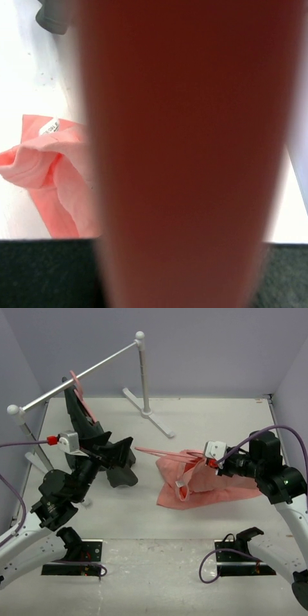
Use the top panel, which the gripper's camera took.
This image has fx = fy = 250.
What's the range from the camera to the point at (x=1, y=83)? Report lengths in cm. 37.9 cm
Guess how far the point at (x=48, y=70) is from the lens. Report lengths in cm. 41.2 cm
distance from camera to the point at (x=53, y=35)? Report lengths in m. 0.427 m
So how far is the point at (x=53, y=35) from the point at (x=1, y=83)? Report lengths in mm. 122 mm
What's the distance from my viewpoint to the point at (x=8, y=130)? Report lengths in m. 0.371 m
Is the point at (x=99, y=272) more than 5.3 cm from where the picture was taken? no
